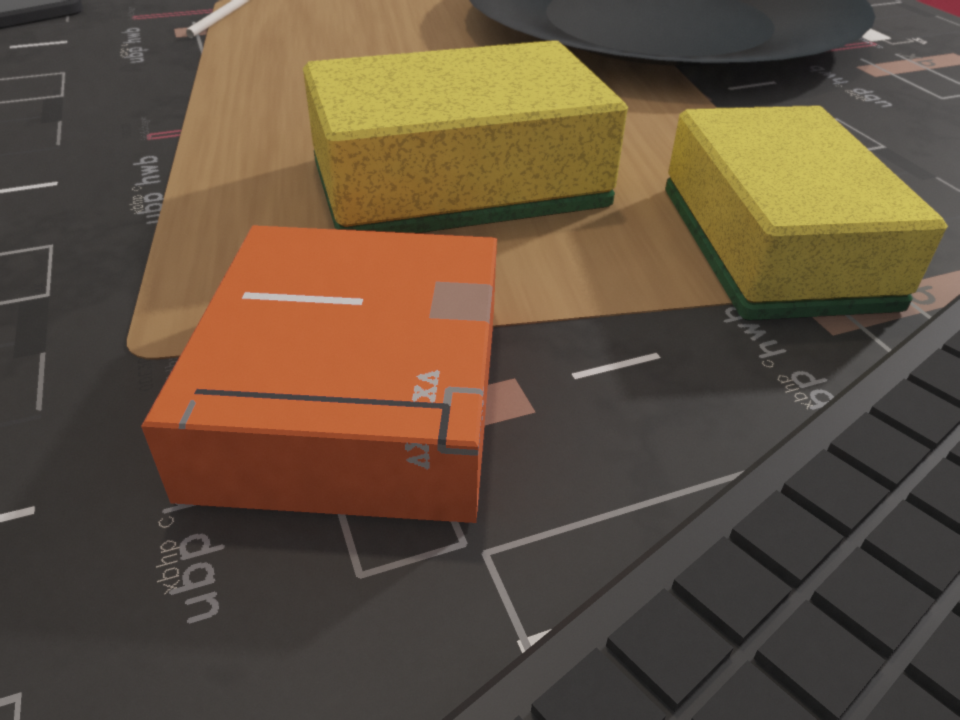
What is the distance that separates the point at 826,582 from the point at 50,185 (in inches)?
11.67

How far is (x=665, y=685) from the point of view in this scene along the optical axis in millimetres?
134

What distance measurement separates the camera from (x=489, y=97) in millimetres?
267

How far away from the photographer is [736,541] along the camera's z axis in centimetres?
16.0

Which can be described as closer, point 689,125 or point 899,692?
point 899,692

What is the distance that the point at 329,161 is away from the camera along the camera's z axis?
24.9 centimetres

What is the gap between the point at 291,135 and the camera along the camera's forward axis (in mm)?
333

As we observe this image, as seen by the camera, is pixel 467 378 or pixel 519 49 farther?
pixel 519 49

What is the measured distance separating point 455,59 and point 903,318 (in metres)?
0.182

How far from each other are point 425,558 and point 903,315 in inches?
6.83

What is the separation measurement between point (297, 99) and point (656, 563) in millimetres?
290

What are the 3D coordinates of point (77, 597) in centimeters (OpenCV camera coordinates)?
(-8.5, 5.0, 16.3)

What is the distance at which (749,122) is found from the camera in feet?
0.893

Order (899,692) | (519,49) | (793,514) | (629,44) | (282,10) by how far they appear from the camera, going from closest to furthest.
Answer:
(899,692) → (793,514) → (519,49) → (629,44) → (282,10)

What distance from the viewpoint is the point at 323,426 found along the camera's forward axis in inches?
6.44

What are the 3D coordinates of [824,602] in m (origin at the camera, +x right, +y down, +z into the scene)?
(0.066, 0.047, 0.148)

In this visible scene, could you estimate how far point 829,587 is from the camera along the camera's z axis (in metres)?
0.149
